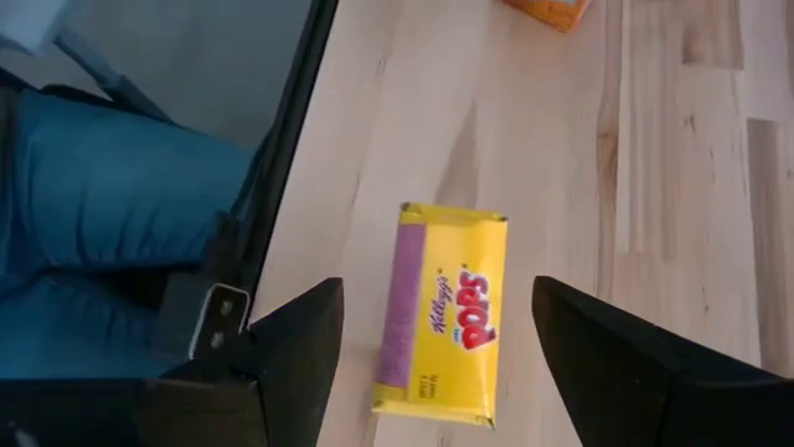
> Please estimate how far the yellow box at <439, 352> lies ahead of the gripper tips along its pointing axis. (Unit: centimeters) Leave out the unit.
1.1
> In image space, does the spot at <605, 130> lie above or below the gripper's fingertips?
above
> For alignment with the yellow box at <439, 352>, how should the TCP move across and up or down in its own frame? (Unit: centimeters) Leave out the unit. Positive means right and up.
[0.1, -2.9]
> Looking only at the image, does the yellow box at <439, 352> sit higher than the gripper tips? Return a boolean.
false
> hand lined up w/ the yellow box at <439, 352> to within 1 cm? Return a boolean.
false
